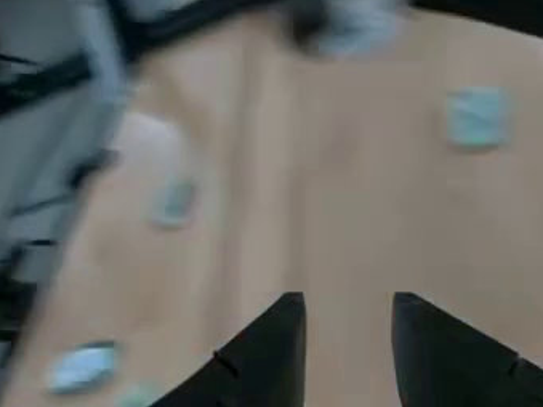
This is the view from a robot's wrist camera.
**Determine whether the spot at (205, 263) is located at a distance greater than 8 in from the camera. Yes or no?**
Yes.

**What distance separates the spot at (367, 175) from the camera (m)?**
I'd estimate 0.360 m.

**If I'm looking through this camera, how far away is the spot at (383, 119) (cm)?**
It's about 39.5 cm away.

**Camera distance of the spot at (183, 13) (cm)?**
The depth is 69.4 cm.

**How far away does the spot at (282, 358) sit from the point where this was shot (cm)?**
That's 7.4 cm.

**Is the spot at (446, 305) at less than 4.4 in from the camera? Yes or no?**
No.

